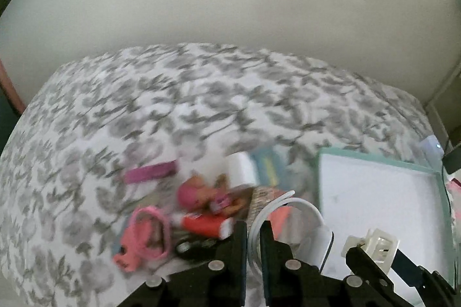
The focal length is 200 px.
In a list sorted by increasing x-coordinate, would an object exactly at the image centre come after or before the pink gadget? after
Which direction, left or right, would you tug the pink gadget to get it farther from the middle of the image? left
